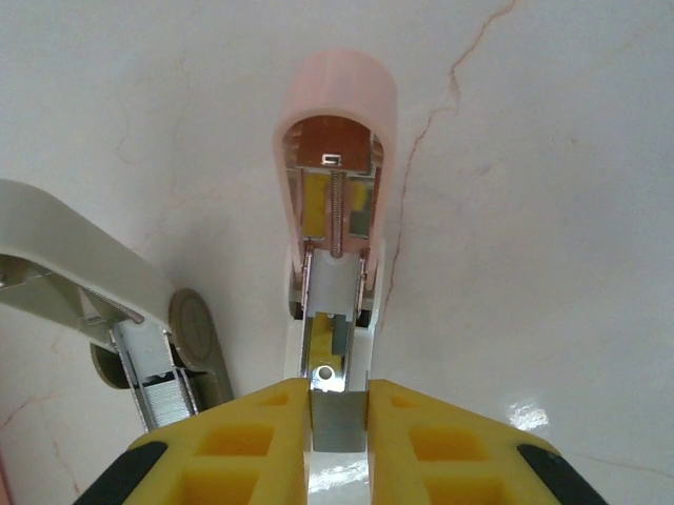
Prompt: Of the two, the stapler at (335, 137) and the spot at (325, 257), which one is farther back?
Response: the spot at (325, 257)

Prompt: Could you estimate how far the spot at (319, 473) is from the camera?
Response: 139 millimeters

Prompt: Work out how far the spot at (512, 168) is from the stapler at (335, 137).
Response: 84 millimeters

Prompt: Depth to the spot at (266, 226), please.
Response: 137 millimeters

